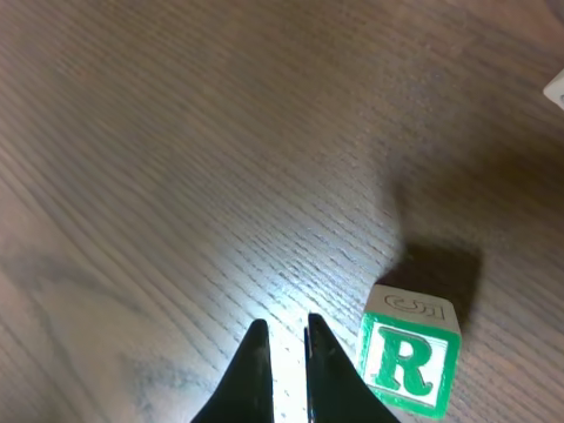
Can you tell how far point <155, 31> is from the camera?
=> about 17.1 centimetres
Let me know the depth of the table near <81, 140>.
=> about 19.2 centimetres
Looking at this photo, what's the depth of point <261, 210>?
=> about 16.3 centimetres
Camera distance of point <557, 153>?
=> about 12.6 centimetres
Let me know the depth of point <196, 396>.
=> about 18.5 centimetres
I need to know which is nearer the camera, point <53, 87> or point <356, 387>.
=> point <356, 387>
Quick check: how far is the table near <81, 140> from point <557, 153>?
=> about 20.5 centimetres
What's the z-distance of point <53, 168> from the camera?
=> about 20.0 centimetres
